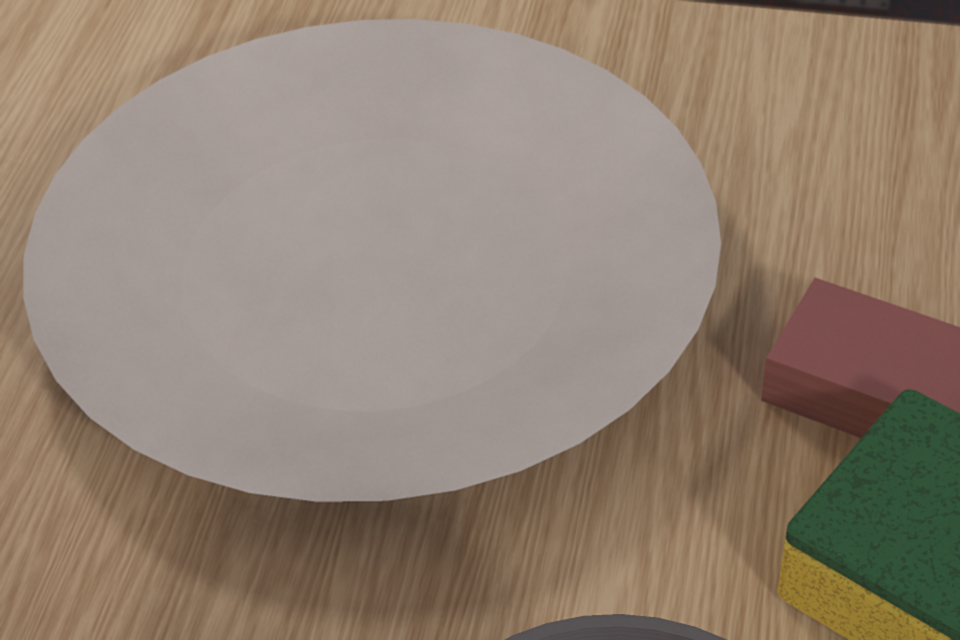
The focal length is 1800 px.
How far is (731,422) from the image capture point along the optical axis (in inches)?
19.91

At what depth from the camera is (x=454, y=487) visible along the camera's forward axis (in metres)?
0.468

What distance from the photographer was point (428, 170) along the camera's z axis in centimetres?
57.8

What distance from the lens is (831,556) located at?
0.437 meters

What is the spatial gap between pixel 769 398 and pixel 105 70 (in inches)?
10.43

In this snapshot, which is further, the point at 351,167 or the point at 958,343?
the point at 351,167

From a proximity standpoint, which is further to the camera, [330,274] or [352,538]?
[330,274]

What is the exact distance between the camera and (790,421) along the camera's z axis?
19.89 inches

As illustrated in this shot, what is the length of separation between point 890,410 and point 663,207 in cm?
11.0

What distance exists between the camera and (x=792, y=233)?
558 mm

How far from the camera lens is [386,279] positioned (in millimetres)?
544

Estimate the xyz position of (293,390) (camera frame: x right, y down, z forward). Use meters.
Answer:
(-0.053, 0.020, 0.514)

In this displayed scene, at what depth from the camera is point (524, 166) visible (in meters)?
0.575

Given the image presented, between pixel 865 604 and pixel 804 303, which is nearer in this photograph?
pixel 865 604

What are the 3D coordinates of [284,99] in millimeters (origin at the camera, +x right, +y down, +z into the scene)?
(-64, -72, 593)

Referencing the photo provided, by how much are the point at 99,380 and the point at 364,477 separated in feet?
0.275

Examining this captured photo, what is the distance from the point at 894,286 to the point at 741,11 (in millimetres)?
142
